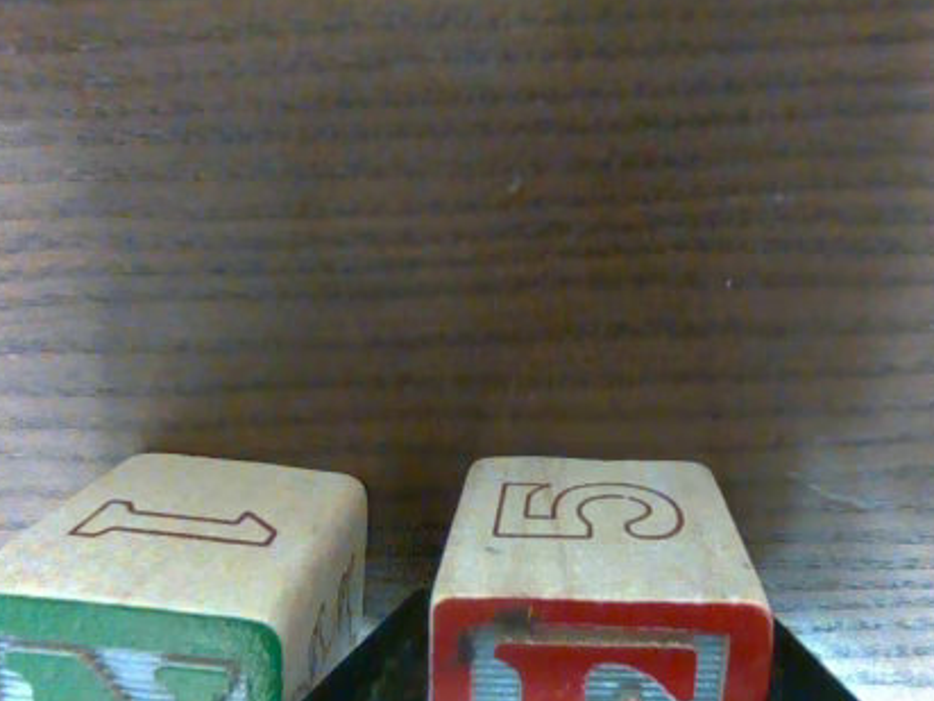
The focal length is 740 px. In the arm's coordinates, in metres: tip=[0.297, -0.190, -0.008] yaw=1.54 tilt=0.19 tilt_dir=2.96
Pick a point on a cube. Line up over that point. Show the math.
Cube: pixel (599, 602)
Spot straight below the gripper: (564, 618)
Gap right in the image ≈ 0.002 m
Gap up in the image ≈ 0.022 m
Image right, in the arm's axes = (cos(yaw), sin(yaw)) = (cos(1.54), sin(1.54)) = (0.031, 1.000)
Image up, in the arm's axes = (-sin(yaw), cos(yaw)) = (-1.000, 0.031)
Move = gap right × image right + gap up × image up = 0.002 × (0.031, 1.000) + 0.022 × (-1.000, 0.031) = (-0.022, 0.003) m
Goal = tip + move = (0.297, -0.190) + (-0.022, 0.003) = (0.275, -0.187) m
Distance to move = √((-0.022)² + 0.003²) = 0.022 m
Lined up before the move (within 0.02 m)? 0.022 ≥ 0.02, so no
